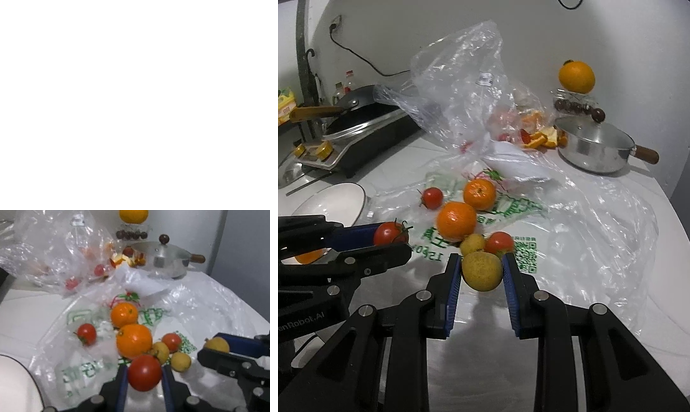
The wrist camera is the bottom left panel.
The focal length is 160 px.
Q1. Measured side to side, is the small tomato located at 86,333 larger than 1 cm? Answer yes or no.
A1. Yes.

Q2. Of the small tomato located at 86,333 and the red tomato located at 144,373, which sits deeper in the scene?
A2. The small tomato.

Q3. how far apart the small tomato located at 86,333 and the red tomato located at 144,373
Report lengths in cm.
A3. 11.9 cm.

